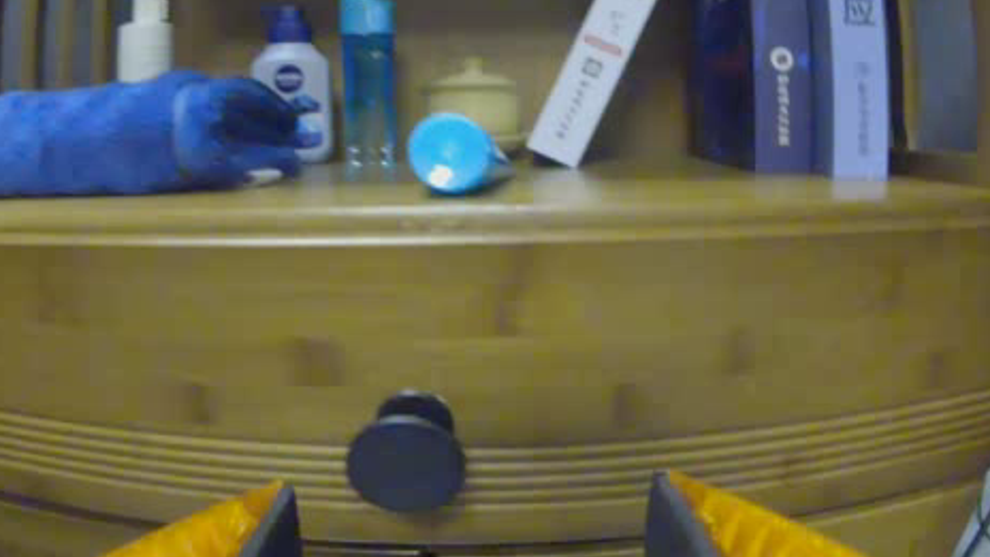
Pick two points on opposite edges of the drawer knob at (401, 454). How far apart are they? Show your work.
Real size ≈ 3.8 cm
Edge pixels: (346, 454), (464, 454)
Apparent size = 464 - 346 = 118 px
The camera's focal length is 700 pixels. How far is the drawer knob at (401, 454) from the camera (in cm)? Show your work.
Distance from the camera = focal length × real size / apparent size = 700 × 3.8 / 118 = 22.5 cm
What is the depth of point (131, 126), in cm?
28.6
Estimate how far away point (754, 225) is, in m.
0.23
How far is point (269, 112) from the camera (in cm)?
37.3
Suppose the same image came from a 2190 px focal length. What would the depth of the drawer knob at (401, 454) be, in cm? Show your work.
Distance from the camera = focal length × real size / apparent size = 2190 × 3.8 / 118 = 70.5 cm
